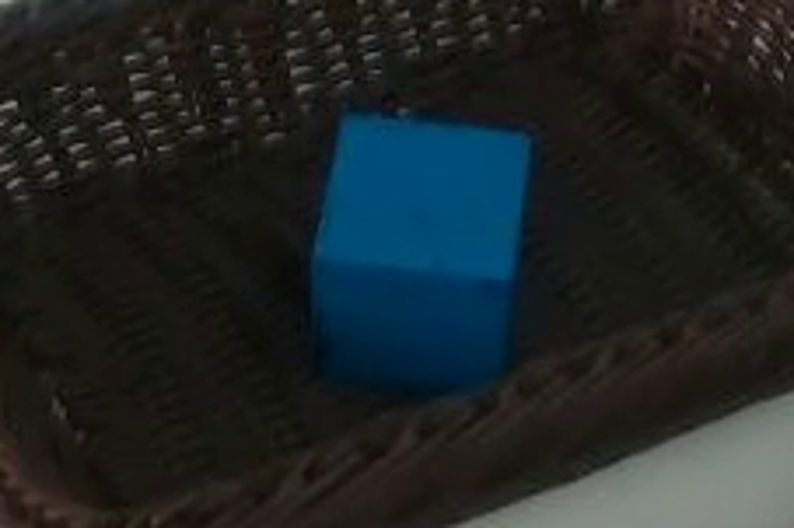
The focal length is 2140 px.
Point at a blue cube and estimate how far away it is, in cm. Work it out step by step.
Location: (424, 257)
Endpoints: (312, 246), (521, 267)
Size in pixels = sqrt((521 - 312)**2 + (267 - 246)**2) = 210 px
Real size ~ 5.1 cm
Depth = focal length * real size / size in pixels = 2140 * 5.1 / 210 = 52.0 cm
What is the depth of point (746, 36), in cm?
63.5
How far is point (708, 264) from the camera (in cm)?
58.7
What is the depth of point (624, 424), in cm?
53.2
